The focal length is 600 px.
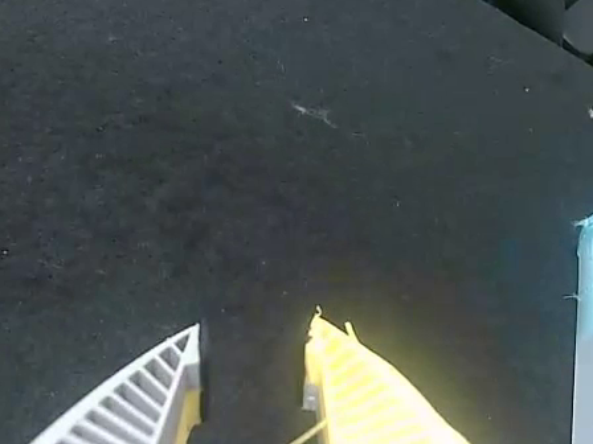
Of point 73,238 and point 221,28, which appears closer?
point 73,238

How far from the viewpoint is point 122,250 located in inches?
9.06

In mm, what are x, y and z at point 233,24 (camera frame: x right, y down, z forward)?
(-36, -111, 345)

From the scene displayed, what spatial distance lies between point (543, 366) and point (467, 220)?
0.078 m

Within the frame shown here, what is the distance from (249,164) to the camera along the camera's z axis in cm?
27.9

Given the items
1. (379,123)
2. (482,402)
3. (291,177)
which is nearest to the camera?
(482,402)

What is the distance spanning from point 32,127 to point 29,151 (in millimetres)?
14

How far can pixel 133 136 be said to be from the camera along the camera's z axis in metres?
0.269

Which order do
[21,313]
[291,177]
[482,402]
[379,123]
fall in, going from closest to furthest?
[21,313] < [482,402] < [291,177] < [379,123]

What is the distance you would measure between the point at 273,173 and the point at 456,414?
0.425 ft

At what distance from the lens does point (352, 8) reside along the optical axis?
0.393 meters

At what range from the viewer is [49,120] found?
0.261m

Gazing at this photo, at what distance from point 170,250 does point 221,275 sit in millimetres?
23

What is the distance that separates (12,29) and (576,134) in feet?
1.044

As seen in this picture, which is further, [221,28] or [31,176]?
[221,28]

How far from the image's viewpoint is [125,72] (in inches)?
11.58

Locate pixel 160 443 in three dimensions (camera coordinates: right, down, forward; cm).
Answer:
(-2.2, 3.6, 9.5)

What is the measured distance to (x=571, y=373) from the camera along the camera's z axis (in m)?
0.259

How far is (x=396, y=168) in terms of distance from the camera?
1.009 ft

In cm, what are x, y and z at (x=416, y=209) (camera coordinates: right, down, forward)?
(5.7, -0.6, 29.3)

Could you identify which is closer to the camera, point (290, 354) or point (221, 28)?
point (290, 354)

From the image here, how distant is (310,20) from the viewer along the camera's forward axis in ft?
1.213

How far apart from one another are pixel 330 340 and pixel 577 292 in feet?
0.655
